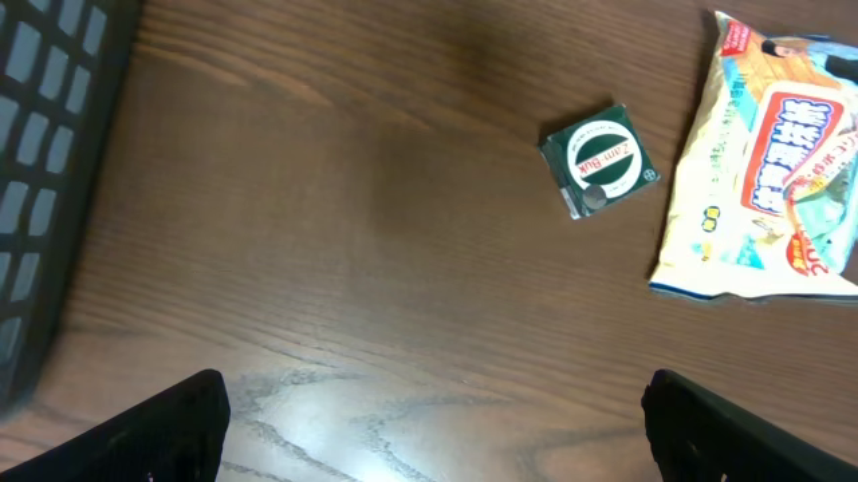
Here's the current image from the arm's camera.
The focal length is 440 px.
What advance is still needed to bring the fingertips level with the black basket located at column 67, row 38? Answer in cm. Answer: 18.3 cm.
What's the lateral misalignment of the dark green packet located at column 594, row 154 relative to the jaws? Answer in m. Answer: Right: 0.113 m.
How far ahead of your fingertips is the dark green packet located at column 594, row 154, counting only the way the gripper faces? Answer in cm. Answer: 22.8 cm.
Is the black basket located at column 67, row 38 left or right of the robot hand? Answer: Left.
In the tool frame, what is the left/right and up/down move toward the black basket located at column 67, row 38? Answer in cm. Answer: Left: 19.4 cm, up: 6.9 cm.
